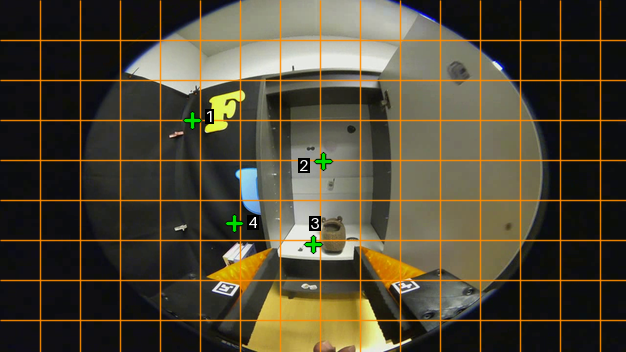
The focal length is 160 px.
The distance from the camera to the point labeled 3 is 49.6cm.
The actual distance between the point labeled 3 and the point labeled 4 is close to 55.2cm.
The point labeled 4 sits 80.4cm from the camera.
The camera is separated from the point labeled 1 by 75.6cm.
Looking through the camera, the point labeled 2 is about 67.4cm away.
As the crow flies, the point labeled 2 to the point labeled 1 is 94.3cm.
